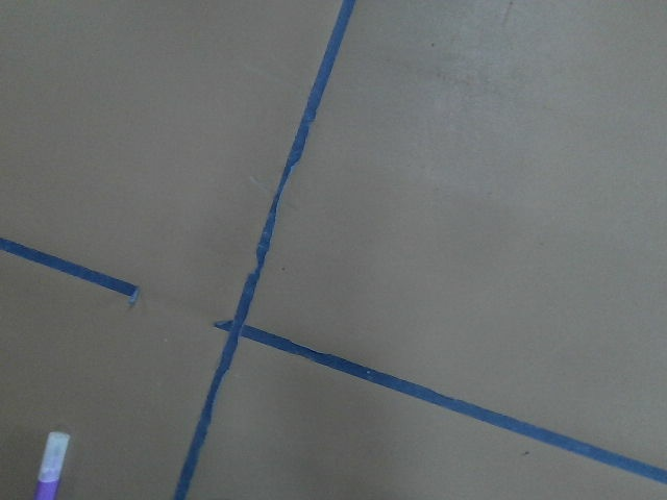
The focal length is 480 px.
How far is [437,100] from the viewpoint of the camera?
15.13 inches

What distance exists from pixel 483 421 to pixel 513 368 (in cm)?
4.7

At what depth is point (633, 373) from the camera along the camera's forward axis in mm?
366

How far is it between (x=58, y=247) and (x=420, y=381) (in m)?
0.318

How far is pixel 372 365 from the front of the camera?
15.00 inches

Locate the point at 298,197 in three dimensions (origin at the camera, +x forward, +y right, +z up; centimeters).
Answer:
(39.0, -2.9, 4.1)

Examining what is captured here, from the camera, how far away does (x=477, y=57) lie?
0.383 m

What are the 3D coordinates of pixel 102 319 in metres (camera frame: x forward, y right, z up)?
(0.399, -0.192, -0.059)

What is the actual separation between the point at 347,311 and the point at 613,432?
22.2 cm

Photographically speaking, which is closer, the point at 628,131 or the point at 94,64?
the point at 628,131

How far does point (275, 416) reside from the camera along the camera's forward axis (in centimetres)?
38.5

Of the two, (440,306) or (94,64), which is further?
(94,64)

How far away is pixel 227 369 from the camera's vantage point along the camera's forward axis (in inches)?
15.32

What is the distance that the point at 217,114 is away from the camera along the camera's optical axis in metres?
0.398

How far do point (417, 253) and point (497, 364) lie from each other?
0.105 metres

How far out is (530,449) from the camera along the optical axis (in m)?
0.369

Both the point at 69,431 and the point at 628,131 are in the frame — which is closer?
the point at 628,131

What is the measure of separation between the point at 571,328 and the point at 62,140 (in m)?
0.442

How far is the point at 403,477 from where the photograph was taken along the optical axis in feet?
1.233

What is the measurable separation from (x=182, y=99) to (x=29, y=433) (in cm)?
30.6

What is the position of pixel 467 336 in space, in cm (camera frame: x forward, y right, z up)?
(37.6, 10.4, -6.9)
